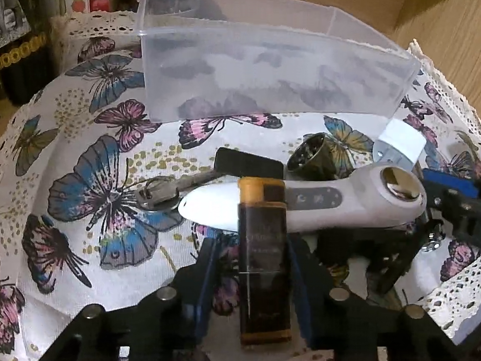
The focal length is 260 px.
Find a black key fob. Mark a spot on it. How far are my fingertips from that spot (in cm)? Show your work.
Where the fingertips would meet: pixel (252, 248), depth ≈ 13.1 cm
Black key fob: pixel (249, 165), depth ≈ 16.2 cm
Ahead = object depth − fingertip depth = 16.2 − 13.1 = 3.1 cm
Right of the fingertips ≈ -0.2 cm
Down from the fingertips ≈ -4.5 cm
Straight-line distance = √(ahead² + right² + down²) = √(3.1² + (-0.2)² + (-4.5)²) = 5.5 cm
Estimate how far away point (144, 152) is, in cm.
15.5
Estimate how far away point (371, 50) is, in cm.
17.4
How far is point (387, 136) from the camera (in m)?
0.172
